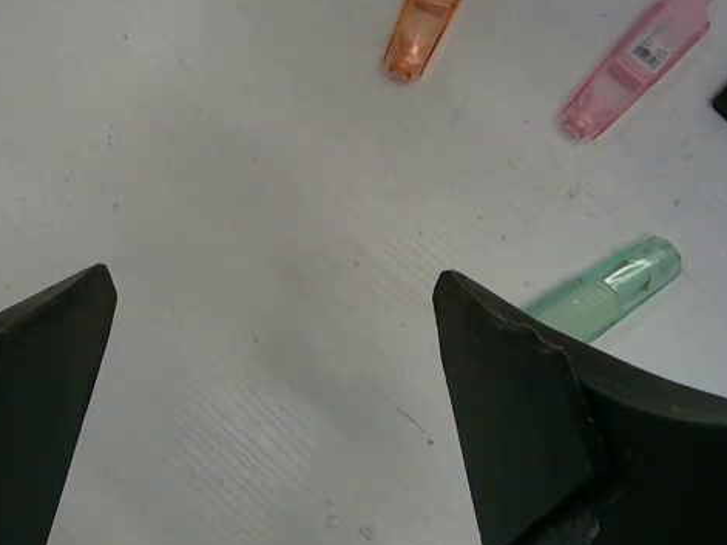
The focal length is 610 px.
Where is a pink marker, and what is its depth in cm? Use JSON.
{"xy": [673, 25], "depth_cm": 28.0}
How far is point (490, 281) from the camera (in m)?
0.278
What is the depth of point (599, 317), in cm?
25.9
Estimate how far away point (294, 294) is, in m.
0.284
